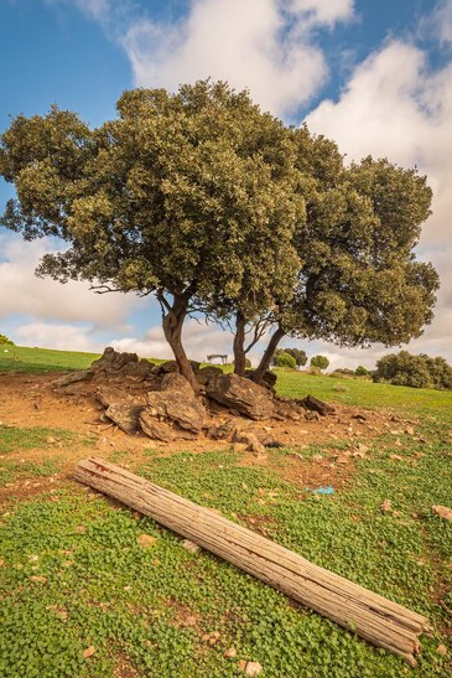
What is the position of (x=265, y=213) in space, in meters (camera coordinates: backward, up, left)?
(-15.21, 4.73, -1.50)

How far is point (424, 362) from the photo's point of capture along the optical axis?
64.2 m

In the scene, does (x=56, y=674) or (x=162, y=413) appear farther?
(x=162, y=413)

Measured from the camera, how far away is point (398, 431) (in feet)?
56.2

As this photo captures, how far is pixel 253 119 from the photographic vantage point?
19973 mm

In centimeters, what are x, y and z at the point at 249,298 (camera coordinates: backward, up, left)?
(-1792, 183, -105)

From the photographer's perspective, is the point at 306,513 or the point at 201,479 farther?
the point at 201,479

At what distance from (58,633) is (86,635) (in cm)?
37

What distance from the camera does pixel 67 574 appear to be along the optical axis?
21.5ft

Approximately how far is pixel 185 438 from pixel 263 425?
3.92 meters

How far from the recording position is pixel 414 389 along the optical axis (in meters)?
38.6

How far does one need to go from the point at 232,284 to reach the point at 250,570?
34.5 feet

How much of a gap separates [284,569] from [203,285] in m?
11.6

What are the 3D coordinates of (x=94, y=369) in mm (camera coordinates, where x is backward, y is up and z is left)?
(-20485, -1585, 6743)

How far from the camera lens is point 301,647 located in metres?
5.64

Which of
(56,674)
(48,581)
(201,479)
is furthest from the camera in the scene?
(201,479)

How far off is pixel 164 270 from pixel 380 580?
13.0 meters

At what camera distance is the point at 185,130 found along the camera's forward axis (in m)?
16.3

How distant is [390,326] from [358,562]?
16.5 m

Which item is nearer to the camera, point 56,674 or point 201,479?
point 56,674

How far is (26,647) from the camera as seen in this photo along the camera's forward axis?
5172 millimetres

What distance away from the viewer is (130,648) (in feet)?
17.5

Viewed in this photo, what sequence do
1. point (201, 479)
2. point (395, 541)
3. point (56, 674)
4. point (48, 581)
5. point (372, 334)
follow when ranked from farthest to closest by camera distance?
1. point (372, 334)
2. point (201, 479)
3. point (395, 541)
4. point (48, 581)
5. point (56, 674)
